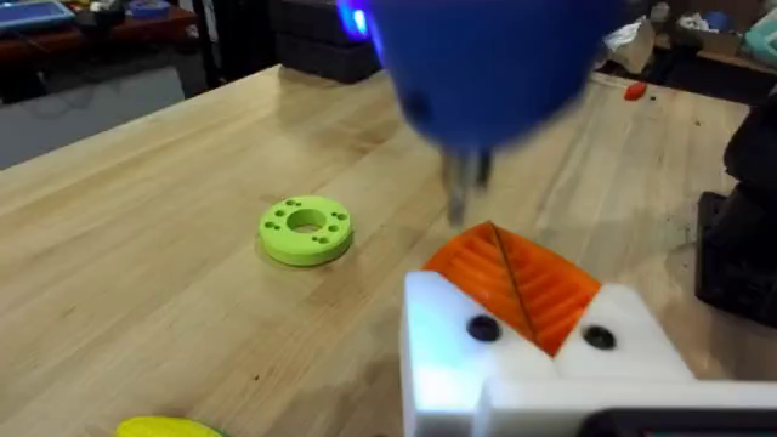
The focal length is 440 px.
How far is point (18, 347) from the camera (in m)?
0.327
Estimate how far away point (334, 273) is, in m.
0.404
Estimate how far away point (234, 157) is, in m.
0.558
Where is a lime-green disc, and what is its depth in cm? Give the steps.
Location: (306, 232)
Edge pixels: (259, 230), (351, 230)
Size in the image = 351 − 259 = 92 px
Real size ≈ 8.7 cm
Distance = focal length × real size ÷ size in the image = 440 × 8.7 ÷ 92 = 41.6 cm
